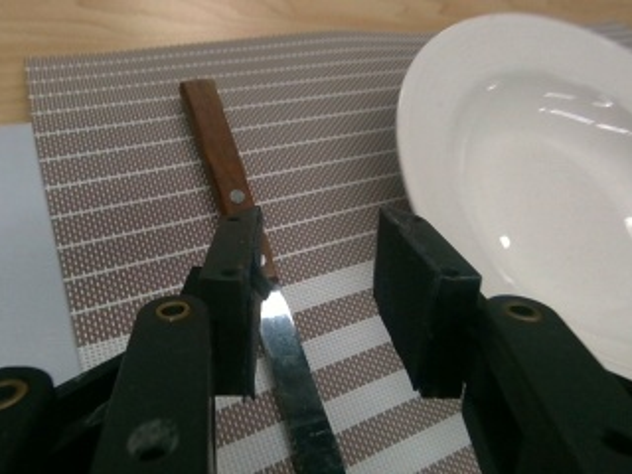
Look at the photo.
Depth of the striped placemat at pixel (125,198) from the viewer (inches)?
6.6 inches
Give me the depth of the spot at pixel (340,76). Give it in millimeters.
239 millimeters
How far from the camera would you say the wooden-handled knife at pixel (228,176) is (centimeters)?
17.7 centimeters
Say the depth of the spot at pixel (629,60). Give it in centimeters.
25.4 centimeters
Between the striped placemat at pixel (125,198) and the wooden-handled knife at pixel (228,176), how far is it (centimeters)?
4.2 centimeters
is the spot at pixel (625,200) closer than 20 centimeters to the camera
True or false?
False
